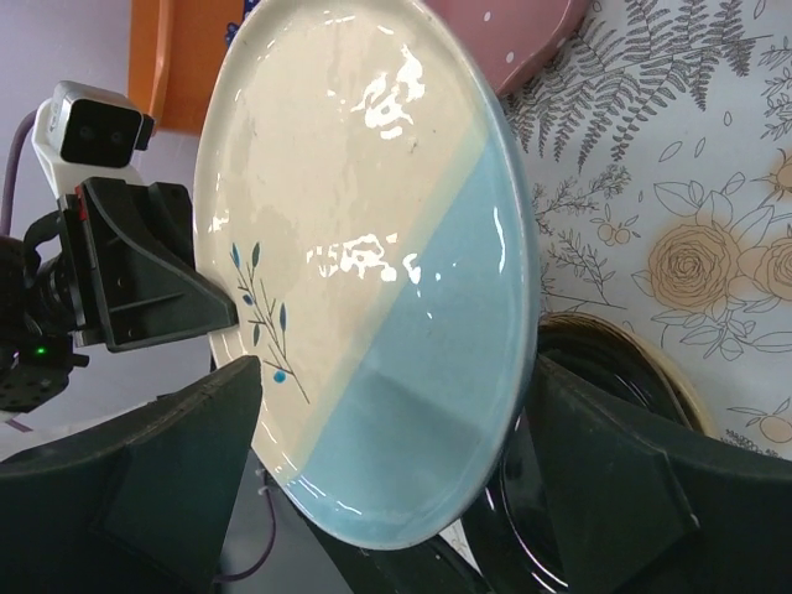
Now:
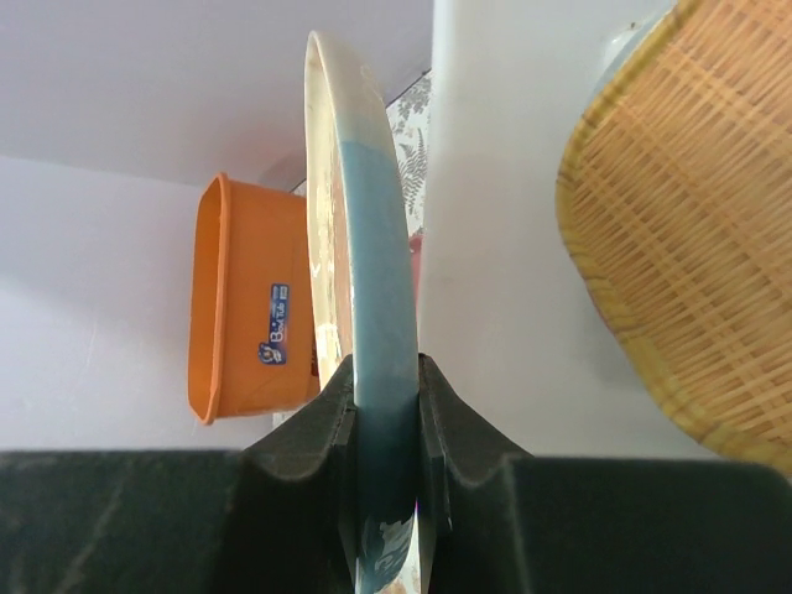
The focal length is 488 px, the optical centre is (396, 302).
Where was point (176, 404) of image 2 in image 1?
hidden
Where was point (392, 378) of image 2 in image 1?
moved
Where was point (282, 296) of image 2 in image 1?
out of view
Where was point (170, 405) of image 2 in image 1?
hidden
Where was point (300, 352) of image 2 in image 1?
hidden
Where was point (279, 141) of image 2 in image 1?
out of view
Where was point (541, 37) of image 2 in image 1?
out of view
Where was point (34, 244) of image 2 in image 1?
out of view
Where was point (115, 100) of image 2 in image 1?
out of view
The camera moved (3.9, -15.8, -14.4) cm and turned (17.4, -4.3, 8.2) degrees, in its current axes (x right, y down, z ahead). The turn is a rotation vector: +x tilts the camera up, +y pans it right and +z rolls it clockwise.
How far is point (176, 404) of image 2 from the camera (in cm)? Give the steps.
Same point in image 1: hidden, so can't triangulate
Depth by eye ~ 92.5 cm
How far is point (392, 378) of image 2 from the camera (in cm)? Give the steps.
Same point in image 1: it moved, so can't triangulate
Depth by eye ~ 10.2 cm
